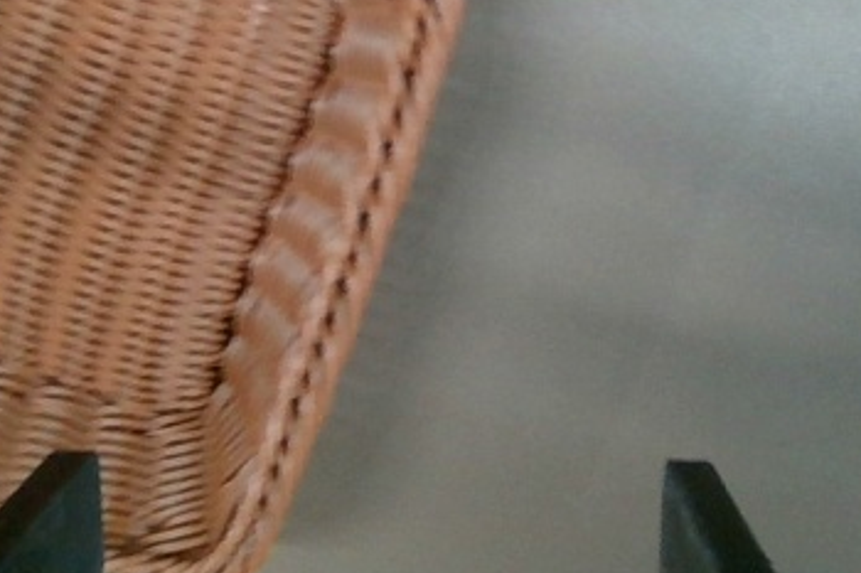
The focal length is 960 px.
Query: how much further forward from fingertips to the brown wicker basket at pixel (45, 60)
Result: 6.9 inches
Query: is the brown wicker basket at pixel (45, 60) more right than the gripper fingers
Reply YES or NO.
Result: NO
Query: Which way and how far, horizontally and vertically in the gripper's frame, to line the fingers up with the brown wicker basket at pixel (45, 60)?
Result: left: 5.1 inches; up: 3.1 inches
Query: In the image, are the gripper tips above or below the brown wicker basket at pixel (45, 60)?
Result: below
